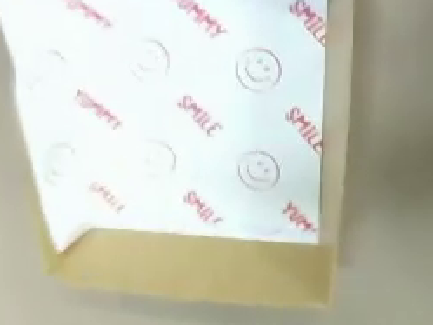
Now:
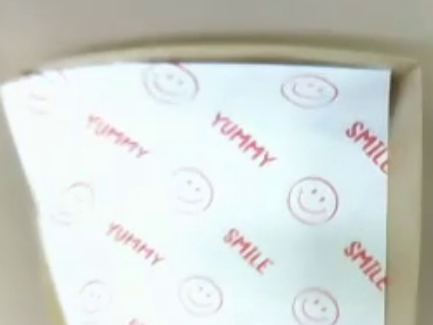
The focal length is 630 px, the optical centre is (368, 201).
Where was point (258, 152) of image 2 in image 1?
[211, 24]
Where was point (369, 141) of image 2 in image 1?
[310, 17]
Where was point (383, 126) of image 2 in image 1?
[322, 3]
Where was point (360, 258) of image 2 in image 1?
[299, 122]
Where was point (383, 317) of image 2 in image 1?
[318, 177]
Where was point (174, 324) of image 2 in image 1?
[132, 186]
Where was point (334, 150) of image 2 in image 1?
[278, 24]
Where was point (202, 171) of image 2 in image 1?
[161, 42]
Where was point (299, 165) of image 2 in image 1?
[247, 37]
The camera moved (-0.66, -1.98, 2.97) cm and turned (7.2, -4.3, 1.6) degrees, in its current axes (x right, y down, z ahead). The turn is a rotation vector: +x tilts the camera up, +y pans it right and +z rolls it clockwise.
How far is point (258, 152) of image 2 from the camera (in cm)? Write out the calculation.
Match in image 1: (211, 24)
Lens distortion: too large to triangulate
Depth by eye ≈ 21.2 cm
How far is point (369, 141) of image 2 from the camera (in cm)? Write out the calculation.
Match in image 1: (310, 17)
Lens distortion: too large to triangulate
Depth by eye ≈ 21.1 cm
